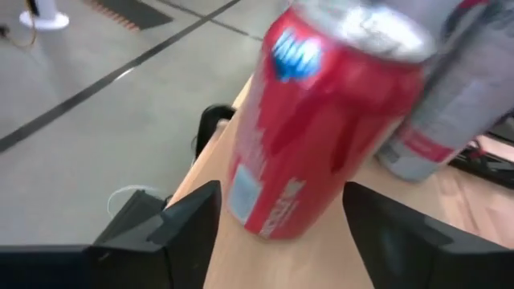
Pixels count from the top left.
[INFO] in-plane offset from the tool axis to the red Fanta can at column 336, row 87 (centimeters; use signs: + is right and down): (+1.7, -4.4)
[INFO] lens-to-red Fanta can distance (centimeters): 9.0
